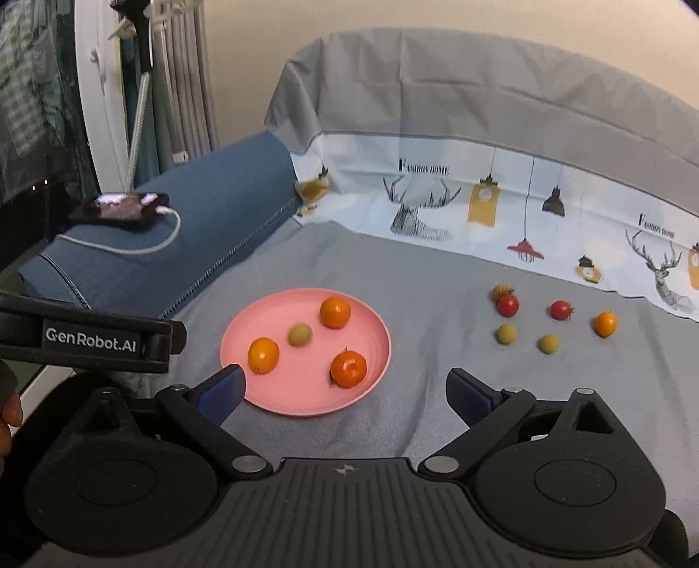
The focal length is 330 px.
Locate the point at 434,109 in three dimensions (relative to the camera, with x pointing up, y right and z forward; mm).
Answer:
(379, 183, 586)

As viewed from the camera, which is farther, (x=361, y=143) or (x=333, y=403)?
(x=361, y=143)

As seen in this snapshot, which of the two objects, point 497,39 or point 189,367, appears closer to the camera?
point 189,367

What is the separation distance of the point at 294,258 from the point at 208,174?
0.207 m

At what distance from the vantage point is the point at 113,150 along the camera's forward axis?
83.5 centimetres

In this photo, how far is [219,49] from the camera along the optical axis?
80.9 centimetres

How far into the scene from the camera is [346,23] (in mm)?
666

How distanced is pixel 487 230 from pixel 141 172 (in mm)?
907

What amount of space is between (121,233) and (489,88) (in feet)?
2.273

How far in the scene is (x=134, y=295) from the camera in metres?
0.327

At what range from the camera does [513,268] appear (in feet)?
1.702

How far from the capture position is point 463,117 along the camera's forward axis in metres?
0.570

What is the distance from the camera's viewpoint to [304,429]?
0.997 feet

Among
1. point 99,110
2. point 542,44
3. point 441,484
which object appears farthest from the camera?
point 99,110

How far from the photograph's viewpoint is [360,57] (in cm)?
59.2

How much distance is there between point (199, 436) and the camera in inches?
2.55

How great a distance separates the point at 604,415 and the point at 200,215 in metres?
0.484

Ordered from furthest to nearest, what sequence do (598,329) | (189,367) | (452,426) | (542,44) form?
1. (542,44)
2. (598,329)
3. (189,367)
4. (452,426)

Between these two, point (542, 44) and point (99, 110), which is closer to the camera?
point (542, 44)

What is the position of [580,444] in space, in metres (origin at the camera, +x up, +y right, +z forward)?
(-0.034, 0.053, 0.054)

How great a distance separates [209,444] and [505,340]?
402mm

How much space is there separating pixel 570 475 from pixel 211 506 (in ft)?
0.218

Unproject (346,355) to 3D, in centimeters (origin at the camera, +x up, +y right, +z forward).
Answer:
(-6.6, 0.0, 33.9)
